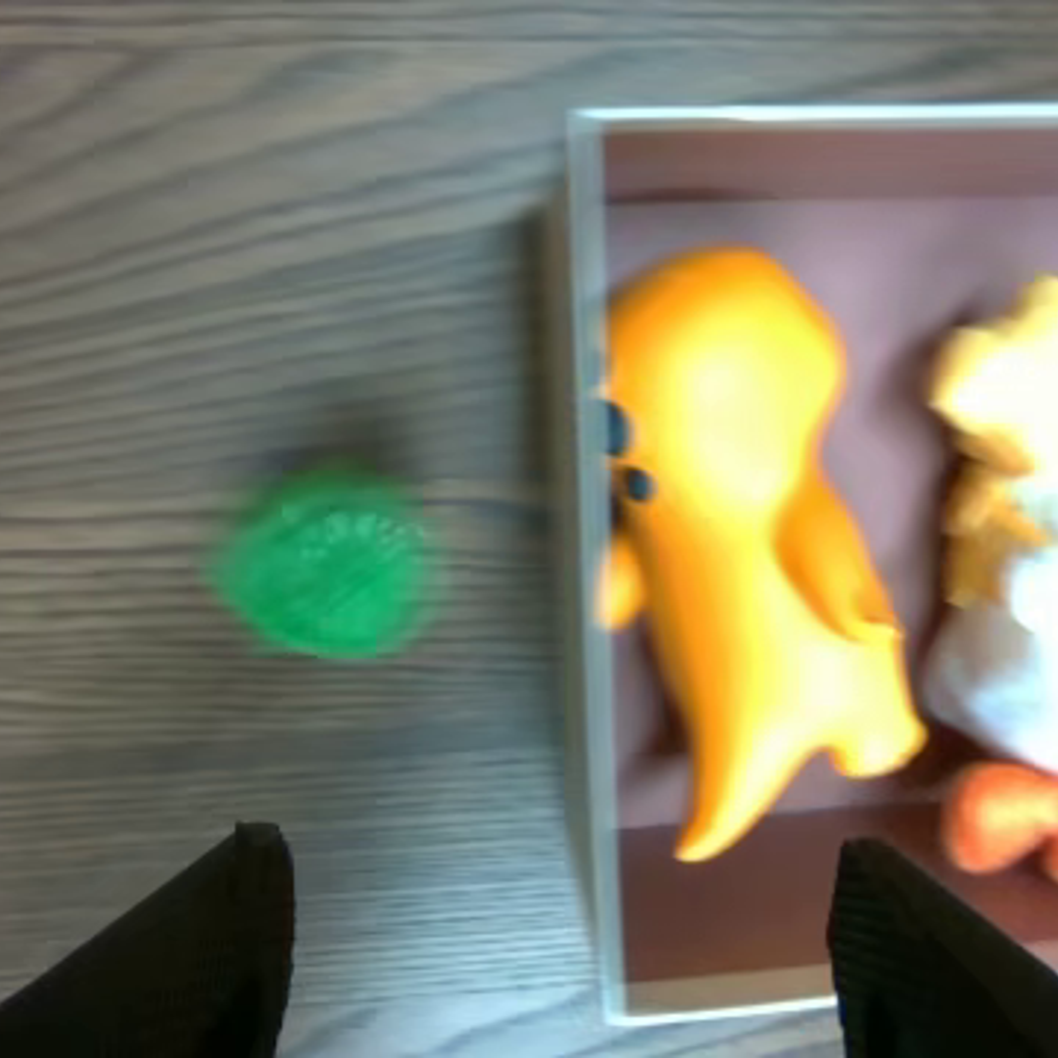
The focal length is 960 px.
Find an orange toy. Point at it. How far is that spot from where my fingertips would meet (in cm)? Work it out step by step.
Where the fingertips would meet: pixel (559, 870), depth ≈ 9.5 cm
Orange toy: pixel (736, 548), depth ≈ 22.5 cm
Ahead = object depth − fingertip depth = 22.5 − 9.5 = 13.0 cm
Right of the fingertips ≈ 4.0 cm
Down from the fingertips ≈ -3.0 cm
Total distance = √(ahead² + right² + down²) = √(13.0² + 4.0² + (-3.0)²) = 13.9 cm
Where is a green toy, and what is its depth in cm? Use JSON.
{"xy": [318, 568], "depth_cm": 22.2}
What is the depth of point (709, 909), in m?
0.25
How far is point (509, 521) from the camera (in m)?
0.28
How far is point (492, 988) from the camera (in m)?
0.30
